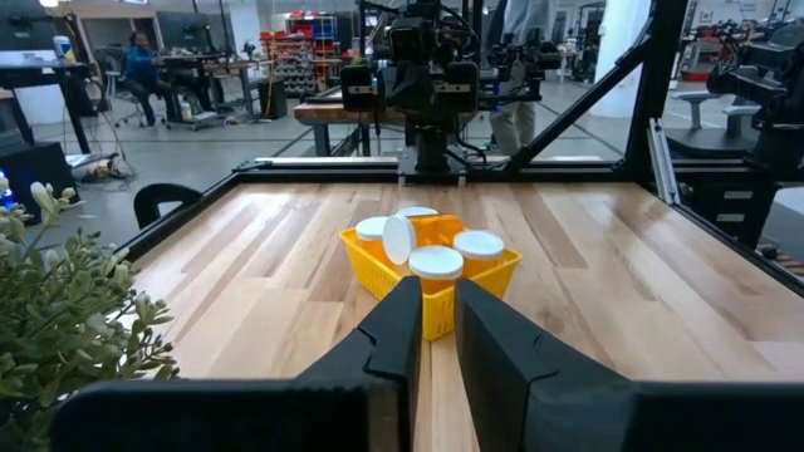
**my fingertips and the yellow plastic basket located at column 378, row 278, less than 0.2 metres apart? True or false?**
false

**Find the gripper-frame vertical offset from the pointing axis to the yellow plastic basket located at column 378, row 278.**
down 0.112 metres

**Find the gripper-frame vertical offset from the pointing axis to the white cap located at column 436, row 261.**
down 0.084 metres

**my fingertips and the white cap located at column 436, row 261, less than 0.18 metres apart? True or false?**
false

